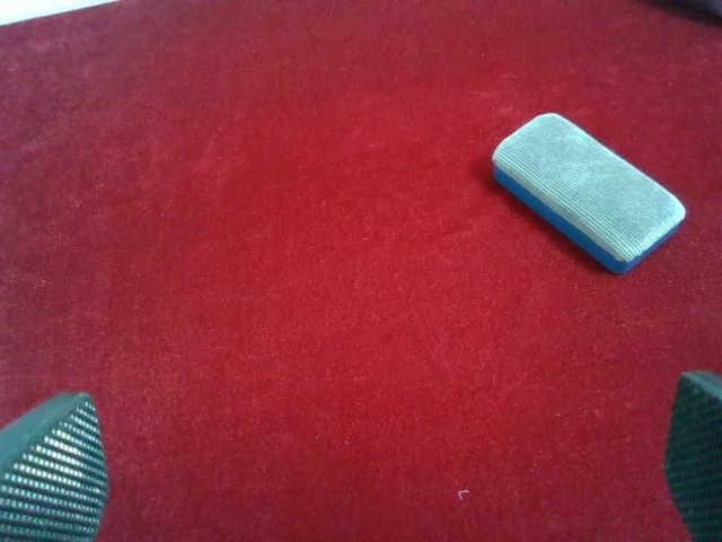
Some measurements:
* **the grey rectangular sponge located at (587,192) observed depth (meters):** 0.407
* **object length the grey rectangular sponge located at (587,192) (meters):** 0.113
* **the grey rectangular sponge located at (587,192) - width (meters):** 0.056
